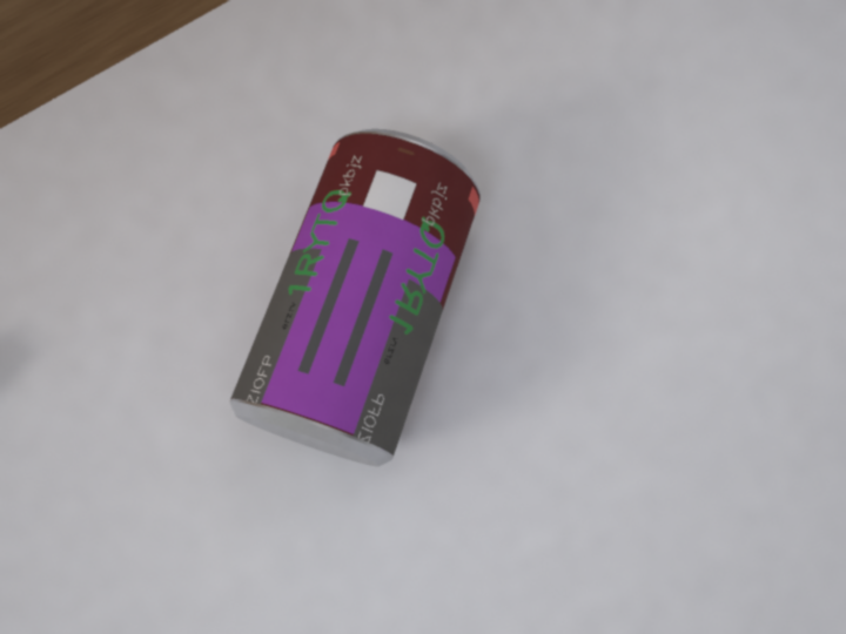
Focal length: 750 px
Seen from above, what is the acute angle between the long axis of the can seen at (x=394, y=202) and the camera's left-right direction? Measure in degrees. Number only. 72
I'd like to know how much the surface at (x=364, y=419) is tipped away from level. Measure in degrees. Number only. 42
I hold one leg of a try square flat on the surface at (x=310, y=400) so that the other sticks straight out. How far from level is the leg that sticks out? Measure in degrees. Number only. 84
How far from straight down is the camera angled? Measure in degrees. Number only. 17
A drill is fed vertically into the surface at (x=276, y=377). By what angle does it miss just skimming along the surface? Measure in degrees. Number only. 69
